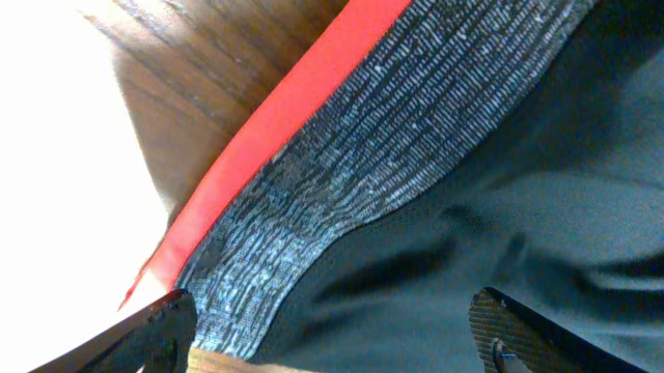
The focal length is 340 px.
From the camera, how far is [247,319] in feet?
0.386

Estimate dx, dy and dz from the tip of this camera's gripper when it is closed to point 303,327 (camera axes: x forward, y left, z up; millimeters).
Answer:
(32, 11, -20)

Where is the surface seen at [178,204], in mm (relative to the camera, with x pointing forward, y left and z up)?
(102, 47, -5)

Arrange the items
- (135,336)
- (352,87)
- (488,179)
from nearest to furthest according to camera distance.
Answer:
1. (135,336)
2. (352,87)
3. (488,179)

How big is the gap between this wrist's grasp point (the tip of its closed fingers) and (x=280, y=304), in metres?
0.031

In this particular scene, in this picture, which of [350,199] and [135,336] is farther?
[350,199]

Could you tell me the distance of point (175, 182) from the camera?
99mm

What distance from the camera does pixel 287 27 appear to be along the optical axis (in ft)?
0.274

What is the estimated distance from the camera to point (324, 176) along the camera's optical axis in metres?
0.099

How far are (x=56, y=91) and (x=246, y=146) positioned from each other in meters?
0.046

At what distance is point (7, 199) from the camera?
0.091 metres

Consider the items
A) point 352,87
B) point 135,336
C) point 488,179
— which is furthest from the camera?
point 488,179

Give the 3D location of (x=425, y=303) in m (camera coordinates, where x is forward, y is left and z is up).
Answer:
(0.136, -0.037, -0.047)

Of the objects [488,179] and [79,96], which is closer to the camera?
[79,96]

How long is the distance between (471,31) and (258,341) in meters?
0.123

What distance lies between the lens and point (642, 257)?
0.154 meters

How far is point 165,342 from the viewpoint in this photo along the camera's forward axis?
0.080 metres

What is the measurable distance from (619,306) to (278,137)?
0.188 m

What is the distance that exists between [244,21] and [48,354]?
138 mm

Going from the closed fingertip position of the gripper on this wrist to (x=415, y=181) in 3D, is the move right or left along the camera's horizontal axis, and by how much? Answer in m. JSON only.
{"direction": "right", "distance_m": 0.027}

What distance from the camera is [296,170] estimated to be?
96 mm

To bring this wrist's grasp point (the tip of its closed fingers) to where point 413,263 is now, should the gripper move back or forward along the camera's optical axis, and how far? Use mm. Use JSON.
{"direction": "forward", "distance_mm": 31}

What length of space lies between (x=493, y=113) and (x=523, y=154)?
0.022 meters

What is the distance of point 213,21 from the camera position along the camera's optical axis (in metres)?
0.080

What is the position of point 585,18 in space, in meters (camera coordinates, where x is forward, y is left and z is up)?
(0.097, -0.073, 0.049)

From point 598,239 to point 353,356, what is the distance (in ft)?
0.383
